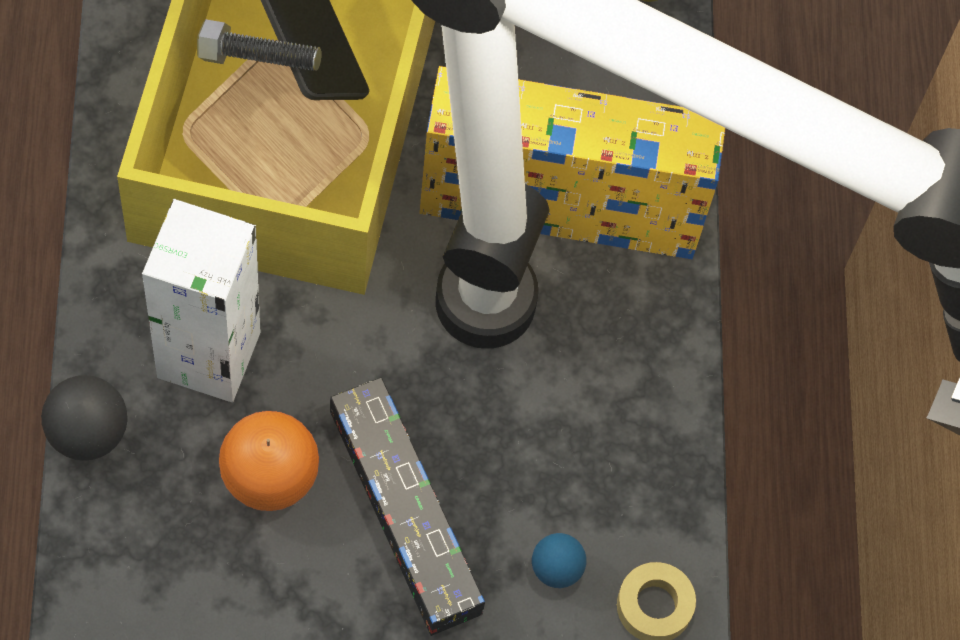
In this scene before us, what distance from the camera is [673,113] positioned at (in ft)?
6.633

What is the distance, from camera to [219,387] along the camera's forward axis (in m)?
2.039

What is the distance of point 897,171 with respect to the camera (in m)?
1.647

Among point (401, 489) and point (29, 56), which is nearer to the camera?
point (401, 489)

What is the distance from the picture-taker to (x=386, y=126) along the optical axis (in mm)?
2034

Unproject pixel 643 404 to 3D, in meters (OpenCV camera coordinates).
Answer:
(0.132, 0.068, 2.083)

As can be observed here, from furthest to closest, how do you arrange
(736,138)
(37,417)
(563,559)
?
1. (736,138)
2. (37,417)
3. (563,559)

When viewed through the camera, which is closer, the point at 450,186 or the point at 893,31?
the point at 450,186

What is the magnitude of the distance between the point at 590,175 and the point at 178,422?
0.382 m

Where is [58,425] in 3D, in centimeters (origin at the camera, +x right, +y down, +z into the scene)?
(-32.5, 8.1, 198.4)

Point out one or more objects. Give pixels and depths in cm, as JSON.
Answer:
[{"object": "ball", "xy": [84, 417], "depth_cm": 198.1}, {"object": "box", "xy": [406, 506], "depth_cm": 199.9}]

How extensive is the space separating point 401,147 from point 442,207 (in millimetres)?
68

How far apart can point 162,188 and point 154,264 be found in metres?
0.137

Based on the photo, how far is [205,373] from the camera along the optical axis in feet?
6.632

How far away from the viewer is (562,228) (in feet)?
6.958

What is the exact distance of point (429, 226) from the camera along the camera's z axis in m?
2.134

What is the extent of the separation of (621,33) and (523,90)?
0.395 m

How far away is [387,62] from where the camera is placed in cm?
218.9
